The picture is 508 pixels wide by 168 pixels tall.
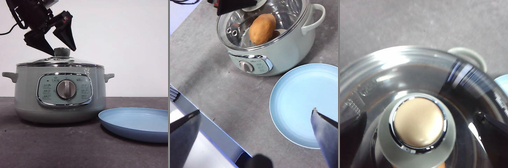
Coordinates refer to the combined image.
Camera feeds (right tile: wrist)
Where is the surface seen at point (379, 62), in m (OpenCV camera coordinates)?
(-0.063, -0.030, 0.222)

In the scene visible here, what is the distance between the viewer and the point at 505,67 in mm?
399

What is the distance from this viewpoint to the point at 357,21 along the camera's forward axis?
436 millimetres

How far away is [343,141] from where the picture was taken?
97 millimetres

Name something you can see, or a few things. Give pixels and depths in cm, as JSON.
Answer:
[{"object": "green knob", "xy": [417, 127], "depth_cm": 12.8}]

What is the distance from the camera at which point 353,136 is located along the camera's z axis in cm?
10.7

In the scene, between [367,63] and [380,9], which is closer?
[367,63]

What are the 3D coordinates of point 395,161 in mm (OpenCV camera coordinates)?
(-24, 66, 134)

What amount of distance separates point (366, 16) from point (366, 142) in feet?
1.155

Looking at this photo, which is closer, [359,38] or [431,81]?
[431,81]

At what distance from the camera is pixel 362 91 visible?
0.703ft

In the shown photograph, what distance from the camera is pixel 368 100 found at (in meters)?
0.227

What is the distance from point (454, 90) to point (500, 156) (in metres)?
0.150

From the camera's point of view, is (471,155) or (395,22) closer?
(471,155)

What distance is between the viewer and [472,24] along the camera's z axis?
1.508 ft

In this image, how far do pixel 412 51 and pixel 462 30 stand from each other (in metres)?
0.265

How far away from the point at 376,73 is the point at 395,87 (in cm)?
3.7

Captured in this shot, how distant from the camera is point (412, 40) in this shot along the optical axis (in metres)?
0.416
